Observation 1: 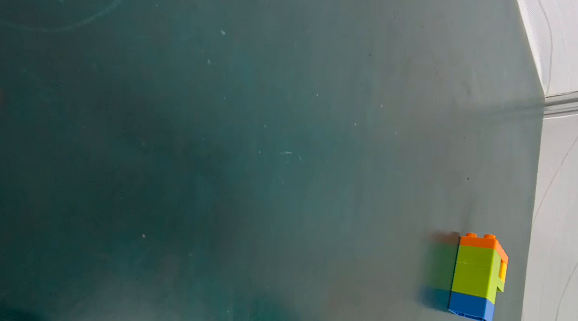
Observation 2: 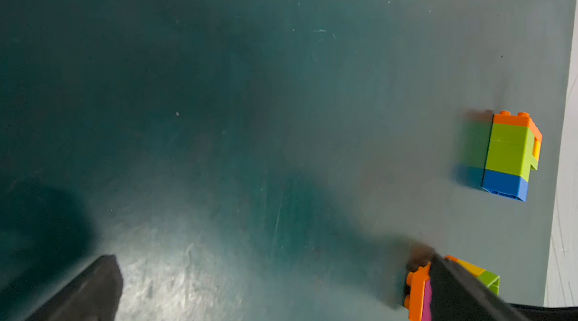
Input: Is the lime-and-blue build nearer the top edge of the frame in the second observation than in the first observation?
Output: yes
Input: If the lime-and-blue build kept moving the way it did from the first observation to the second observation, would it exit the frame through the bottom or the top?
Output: the top
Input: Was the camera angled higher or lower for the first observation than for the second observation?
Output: higher
